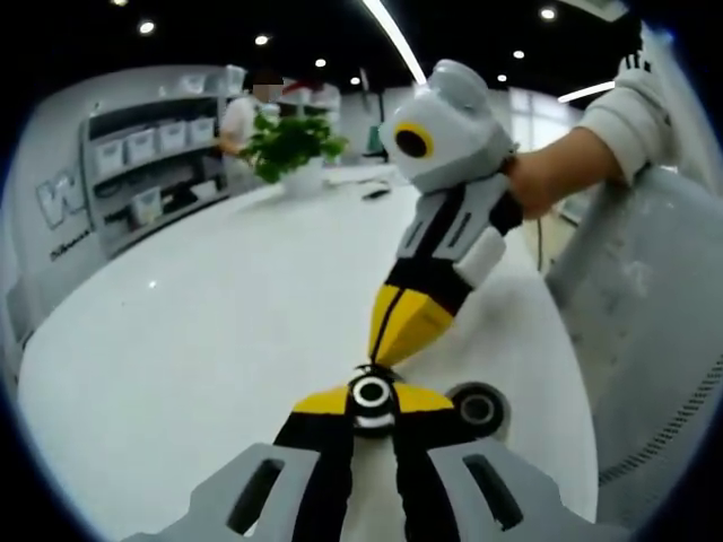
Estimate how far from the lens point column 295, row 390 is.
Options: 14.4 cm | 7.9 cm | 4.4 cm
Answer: 14.4 cm
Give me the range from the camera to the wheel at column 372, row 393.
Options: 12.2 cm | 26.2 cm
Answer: 12.2 cm
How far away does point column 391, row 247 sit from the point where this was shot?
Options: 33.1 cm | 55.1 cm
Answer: 33.1 cm
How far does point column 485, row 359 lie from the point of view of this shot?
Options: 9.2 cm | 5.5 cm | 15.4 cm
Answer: 15.4 cm
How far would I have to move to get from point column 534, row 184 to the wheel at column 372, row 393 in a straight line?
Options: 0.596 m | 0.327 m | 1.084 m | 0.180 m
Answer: 0.180 m
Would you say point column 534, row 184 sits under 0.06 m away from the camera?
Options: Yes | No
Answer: No
